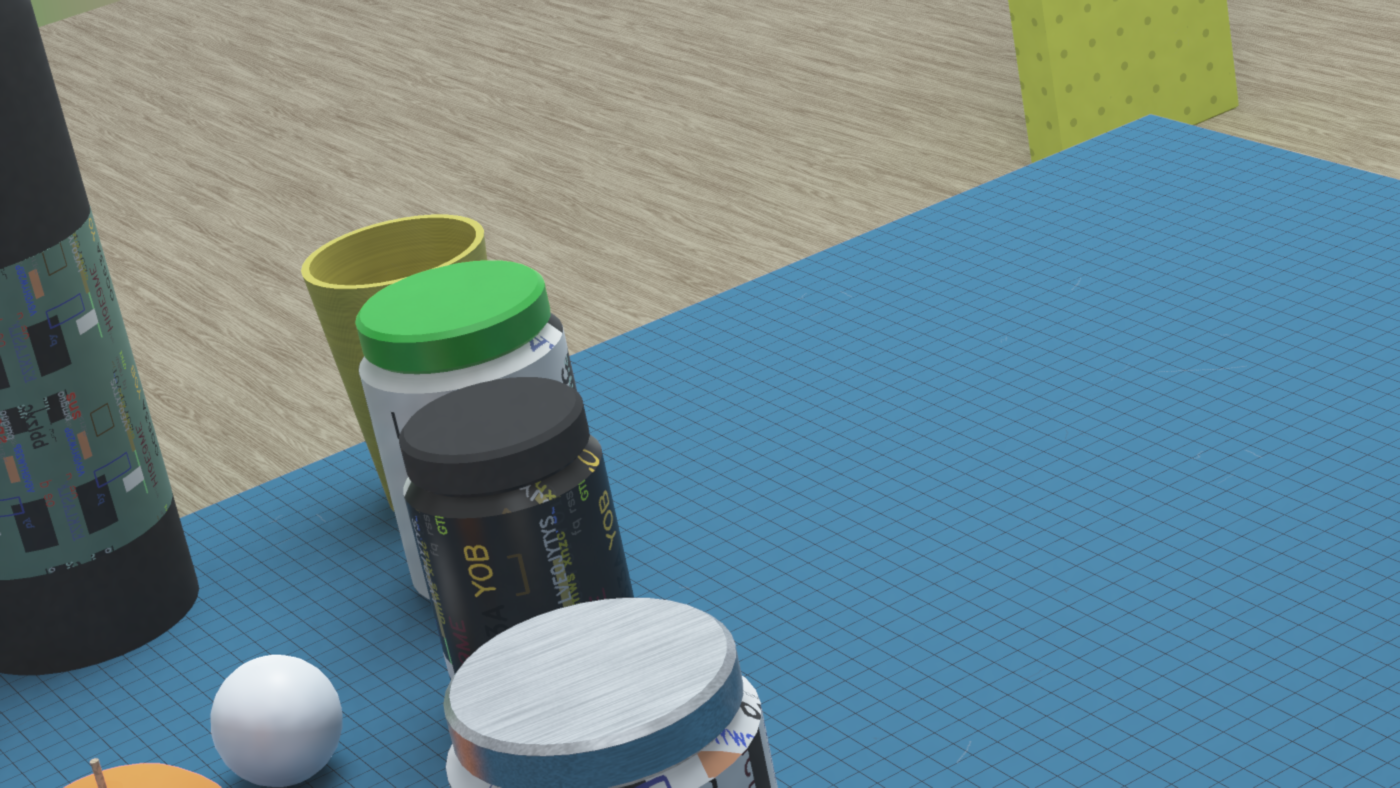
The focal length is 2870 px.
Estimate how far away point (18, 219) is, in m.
0.987
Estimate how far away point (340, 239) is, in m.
1.111
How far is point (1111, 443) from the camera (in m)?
1.059
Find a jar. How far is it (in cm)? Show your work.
Position in the image: (509, 509)
Endpoints: (416, 543), (611, 495)
Span in the image = √((611 - 416)² + (543 - 495)²) = 201 px
Actual span ≈ 6.4 cm
Distance = focal length · actual span / span in the image = 2870 · 6.4 / 201 = 91.4 cm
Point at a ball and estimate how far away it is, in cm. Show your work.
Position in the image: (276, 721)
Endpoints: (211, 721), (342, 721)
Span in the image = 342 - 211 = 131 px
Actual span ≈ 4.2 cm
Distance = focal length · actual span / span in the image = 2870 · 4.2 / 131 = 92.0 cm
